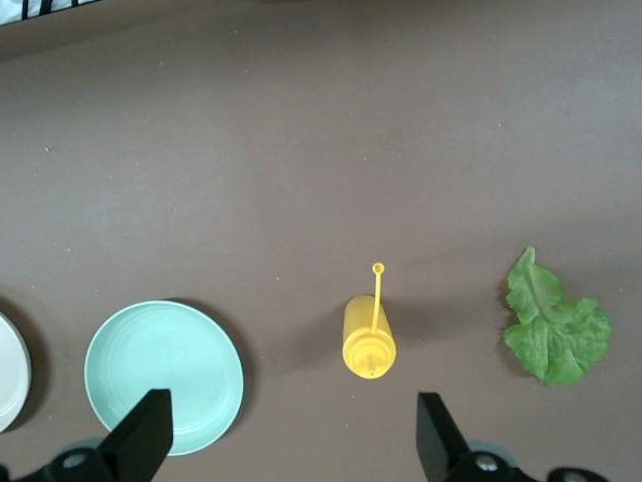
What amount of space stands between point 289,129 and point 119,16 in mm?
242

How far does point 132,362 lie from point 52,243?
7.15 inches

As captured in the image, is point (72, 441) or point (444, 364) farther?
point (72, 441)

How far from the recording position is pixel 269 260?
51.5cm

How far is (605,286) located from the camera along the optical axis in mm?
494

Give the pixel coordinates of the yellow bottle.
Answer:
(368, 346)

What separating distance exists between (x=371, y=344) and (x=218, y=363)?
243 millimetres

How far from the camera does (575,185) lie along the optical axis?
1.591ft

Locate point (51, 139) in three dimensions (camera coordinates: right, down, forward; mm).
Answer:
(-333, -125, 518)

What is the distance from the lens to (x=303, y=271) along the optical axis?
51.3 centimetres

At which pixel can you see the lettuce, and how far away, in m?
(553, 334), 0.489 m

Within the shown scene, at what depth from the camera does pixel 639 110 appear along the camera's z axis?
0.473 m

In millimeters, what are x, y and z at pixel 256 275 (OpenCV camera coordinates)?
(-79, 42, 517)

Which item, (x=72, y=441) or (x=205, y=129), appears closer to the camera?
(x=205, y=129)

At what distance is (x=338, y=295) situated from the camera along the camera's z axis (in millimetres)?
513

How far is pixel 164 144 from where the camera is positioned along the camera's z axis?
20.08 inches

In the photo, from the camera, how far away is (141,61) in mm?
503

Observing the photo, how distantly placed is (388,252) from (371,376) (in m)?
0.181

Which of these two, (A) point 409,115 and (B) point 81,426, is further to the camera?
(B) point 81,426
